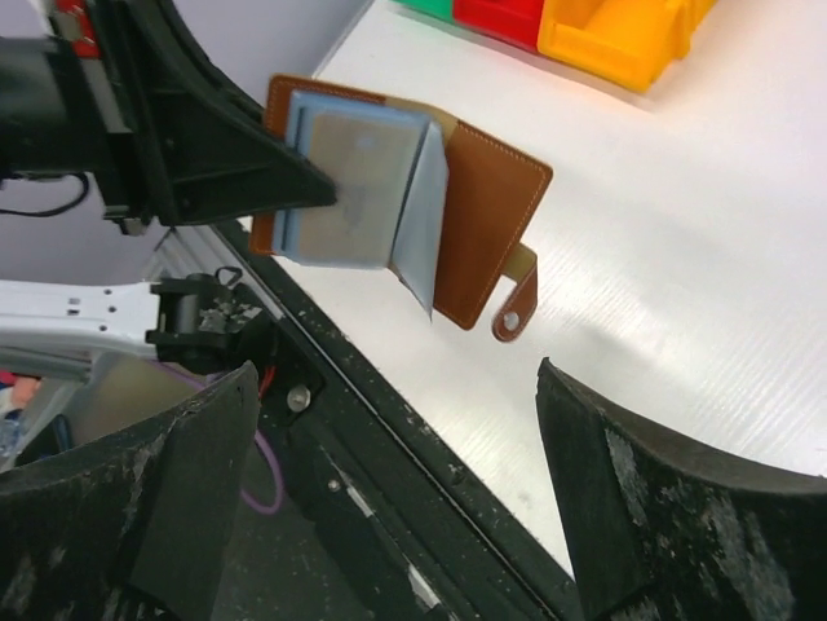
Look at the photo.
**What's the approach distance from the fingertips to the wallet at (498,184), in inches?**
About 5 inches

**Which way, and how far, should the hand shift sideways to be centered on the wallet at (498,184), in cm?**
Right by 5 centimeters

